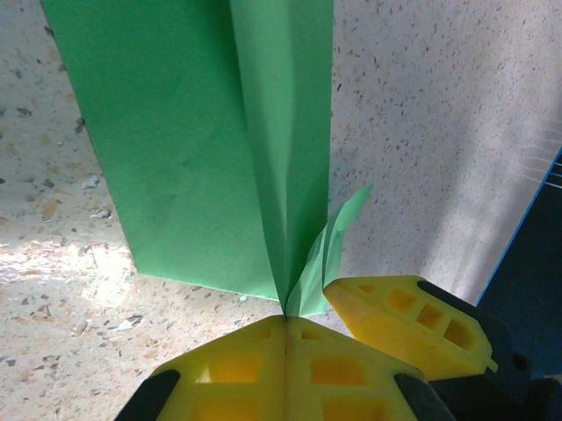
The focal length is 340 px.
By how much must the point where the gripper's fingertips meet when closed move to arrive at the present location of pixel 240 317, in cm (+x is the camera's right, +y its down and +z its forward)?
(-2.1, 1.9, 7.6)

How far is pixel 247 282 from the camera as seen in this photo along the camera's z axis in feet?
0.469

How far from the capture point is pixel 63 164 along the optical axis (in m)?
0.092

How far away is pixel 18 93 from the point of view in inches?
3.13

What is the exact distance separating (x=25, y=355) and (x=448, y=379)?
14.6cm

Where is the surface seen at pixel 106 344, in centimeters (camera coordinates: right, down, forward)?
(-6.3, 4.9, 12.3)

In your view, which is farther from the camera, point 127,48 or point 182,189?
point 182,189

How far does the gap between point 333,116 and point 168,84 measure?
8.1 cm

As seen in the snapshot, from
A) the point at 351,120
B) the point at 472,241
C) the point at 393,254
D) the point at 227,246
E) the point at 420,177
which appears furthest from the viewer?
the point at 472,241

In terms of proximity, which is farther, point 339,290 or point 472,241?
point 472,241

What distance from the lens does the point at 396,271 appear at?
28.2 cm

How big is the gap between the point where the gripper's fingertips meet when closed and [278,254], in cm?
4.1

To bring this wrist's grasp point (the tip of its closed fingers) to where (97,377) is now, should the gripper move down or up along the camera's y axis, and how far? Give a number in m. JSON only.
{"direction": "down", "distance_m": 0.029}

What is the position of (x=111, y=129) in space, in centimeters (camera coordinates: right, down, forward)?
(-4.7, -2.2, 9.4)

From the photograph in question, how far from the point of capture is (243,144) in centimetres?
11.7

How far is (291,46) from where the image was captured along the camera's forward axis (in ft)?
0.389

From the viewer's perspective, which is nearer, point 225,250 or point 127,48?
point 127,48

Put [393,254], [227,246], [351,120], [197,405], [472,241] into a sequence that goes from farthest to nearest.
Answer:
1. [472,241]
2. [393,254]
3. [351,120]
4. [227,246]
5. [197,405]

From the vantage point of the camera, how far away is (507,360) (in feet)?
0.408

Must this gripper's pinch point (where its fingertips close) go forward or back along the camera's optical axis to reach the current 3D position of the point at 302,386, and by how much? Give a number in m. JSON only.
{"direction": "back", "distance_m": 0.033}

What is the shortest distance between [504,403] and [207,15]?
15.9 centimetres

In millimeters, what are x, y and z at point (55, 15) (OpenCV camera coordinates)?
(-51, -44, 77)

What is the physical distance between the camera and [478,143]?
291mm

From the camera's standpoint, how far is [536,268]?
60.1 centimetres

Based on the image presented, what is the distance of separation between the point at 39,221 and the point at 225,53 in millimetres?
71

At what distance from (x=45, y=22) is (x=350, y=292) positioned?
5.08 inches
